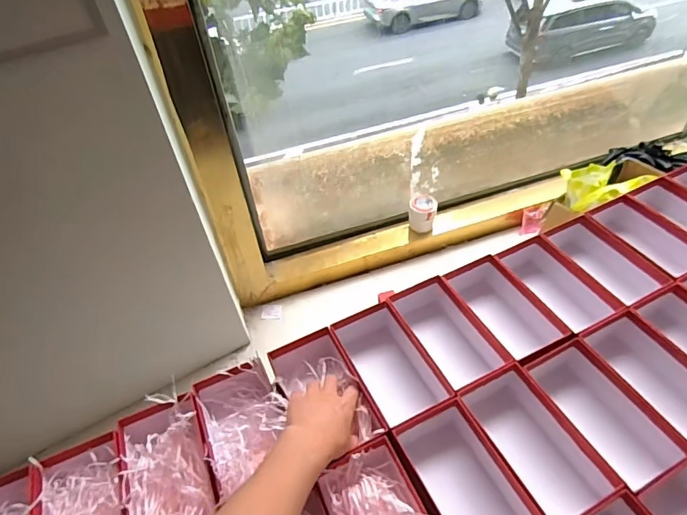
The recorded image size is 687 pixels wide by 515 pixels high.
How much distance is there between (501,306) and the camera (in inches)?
26.77

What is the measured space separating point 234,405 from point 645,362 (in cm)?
52.3

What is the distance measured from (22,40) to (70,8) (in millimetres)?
92

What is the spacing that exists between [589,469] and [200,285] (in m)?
1.304

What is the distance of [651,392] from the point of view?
0.586m

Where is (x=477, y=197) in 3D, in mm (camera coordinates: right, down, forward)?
(544, -242, 1851)

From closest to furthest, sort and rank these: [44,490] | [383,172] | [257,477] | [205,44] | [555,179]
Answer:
[257,477]
[44,490]
[205,44]
[555,179]
[383,172]

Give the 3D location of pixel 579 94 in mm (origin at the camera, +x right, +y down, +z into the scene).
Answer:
(1109, -767, 2142)

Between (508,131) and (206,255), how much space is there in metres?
1.413

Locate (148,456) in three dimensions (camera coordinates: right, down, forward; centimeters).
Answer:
(-21.9, 22.3, 51.3)

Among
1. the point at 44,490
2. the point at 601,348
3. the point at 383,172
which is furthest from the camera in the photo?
the point at 383,172

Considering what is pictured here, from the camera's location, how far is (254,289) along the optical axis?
5.299 ft

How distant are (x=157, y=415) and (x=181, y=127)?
0.876 metres

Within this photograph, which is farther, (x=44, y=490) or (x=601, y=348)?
(x=601, y=348)

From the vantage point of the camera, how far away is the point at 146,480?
0.490 meters

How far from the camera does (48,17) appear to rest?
2.391ft

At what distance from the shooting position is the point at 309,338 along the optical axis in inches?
23.51

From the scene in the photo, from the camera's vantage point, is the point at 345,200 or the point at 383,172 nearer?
the point at 345,200

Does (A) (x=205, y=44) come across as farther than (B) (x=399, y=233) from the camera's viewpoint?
No

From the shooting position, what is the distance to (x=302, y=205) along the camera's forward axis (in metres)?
1.789

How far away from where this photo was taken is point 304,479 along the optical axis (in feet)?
1.233

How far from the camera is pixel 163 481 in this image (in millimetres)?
488

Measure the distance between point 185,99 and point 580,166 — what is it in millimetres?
1286
